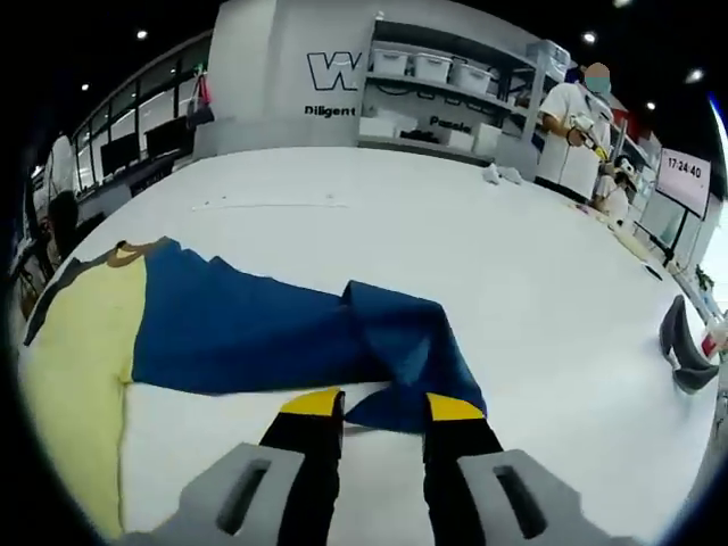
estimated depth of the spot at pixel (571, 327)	19 cm
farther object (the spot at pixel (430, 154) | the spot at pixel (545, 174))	the spot at pixel (430, 154)
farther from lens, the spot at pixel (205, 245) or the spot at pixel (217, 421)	the spot at pixel (205, 245)
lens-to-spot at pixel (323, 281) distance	21 cm
